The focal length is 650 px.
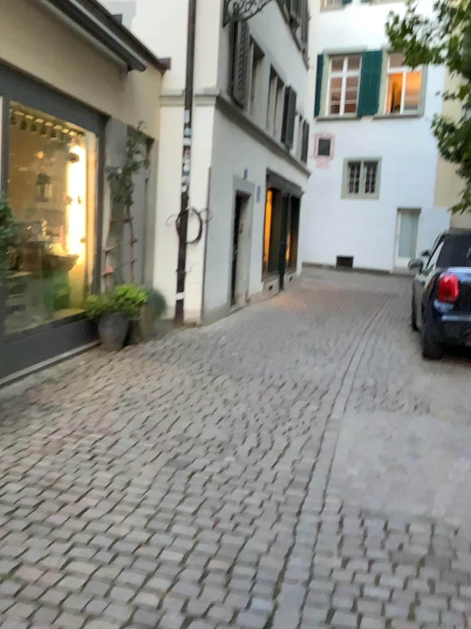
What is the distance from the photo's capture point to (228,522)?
2887mm

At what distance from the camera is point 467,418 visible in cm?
455

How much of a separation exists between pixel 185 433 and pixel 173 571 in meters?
1.54

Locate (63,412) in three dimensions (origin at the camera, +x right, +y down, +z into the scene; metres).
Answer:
(-1.10, 0.63, 4.24)

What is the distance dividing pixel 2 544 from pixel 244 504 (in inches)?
42.1

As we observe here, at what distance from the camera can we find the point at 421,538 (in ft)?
9.24

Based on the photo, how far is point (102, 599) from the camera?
2.25 m

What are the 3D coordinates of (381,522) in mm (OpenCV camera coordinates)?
(651, 925, 2958)

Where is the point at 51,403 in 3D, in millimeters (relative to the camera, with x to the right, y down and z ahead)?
(-1234, 592, 4419)

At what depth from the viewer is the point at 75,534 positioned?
8.74 feet

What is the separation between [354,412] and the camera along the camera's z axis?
465cm

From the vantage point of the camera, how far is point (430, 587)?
244 centimetres

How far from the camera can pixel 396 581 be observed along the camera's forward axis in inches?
97.7

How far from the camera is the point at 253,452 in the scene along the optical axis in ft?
12.4
